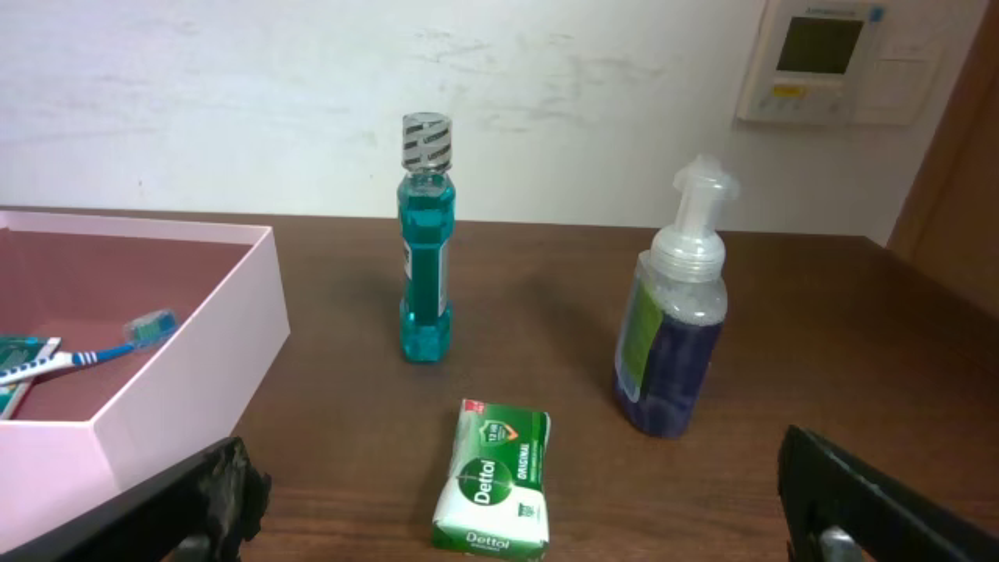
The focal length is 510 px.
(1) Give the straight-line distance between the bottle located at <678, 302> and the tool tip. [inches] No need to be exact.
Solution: I estimate 9 inches.
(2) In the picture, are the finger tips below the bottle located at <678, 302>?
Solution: Yes.
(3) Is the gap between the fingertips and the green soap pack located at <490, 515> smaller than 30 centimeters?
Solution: yes
